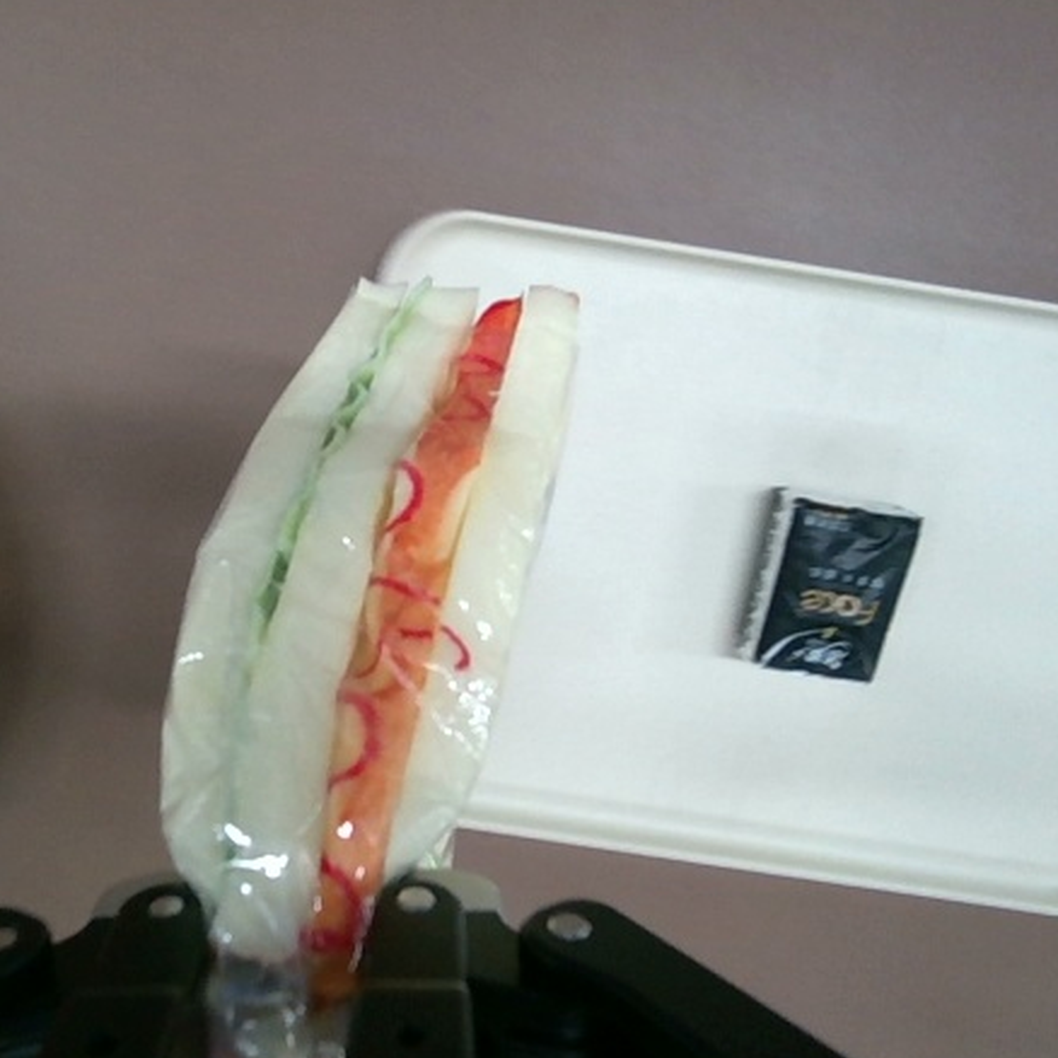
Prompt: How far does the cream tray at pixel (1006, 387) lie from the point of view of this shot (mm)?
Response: 390

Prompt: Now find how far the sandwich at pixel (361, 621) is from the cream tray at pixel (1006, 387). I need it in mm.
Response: 371

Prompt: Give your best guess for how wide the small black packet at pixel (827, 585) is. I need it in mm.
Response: 58

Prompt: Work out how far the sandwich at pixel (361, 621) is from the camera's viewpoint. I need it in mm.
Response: 126

